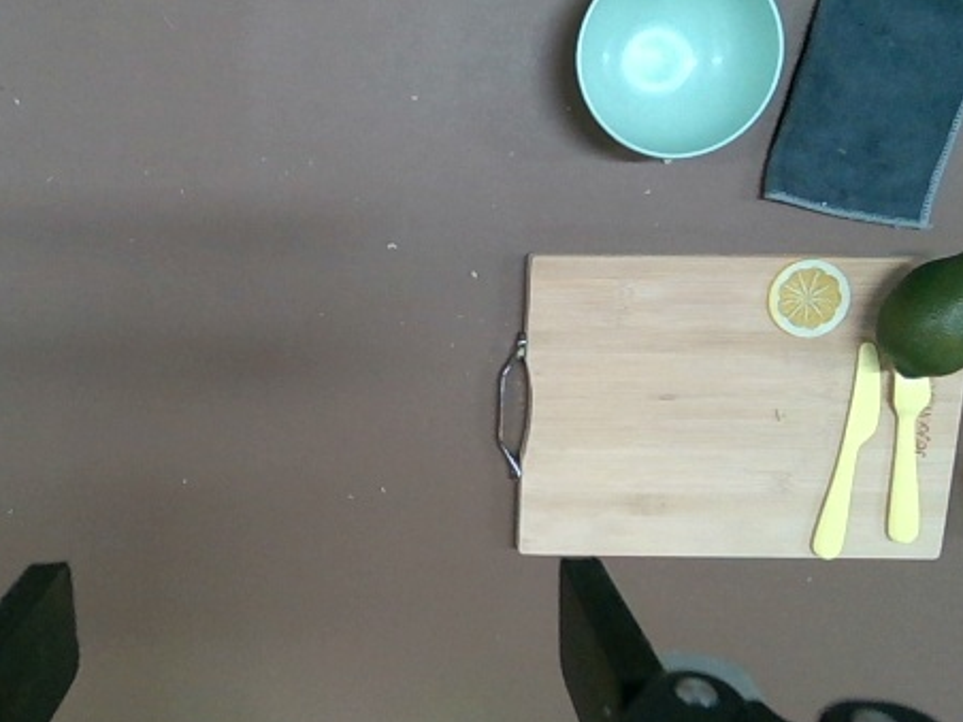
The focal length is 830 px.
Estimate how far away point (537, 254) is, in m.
0.598
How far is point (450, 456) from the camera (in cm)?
63.9
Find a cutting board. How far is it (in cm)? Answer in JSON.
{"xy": [682, 435], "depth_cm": 61.9}
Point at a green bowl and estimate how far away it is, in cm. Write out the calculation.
Pixel: (682, 35)
Opposite edges: (578, 52), (782, 52)
Size in the image = 782 - 578 = 204 px
Actual size ≈ 13.0 cm
Depth = focal length * actual size / size in the image = 830 * 13.0 / 204 = 52.9 cm
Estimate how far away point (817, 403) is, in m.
0.612
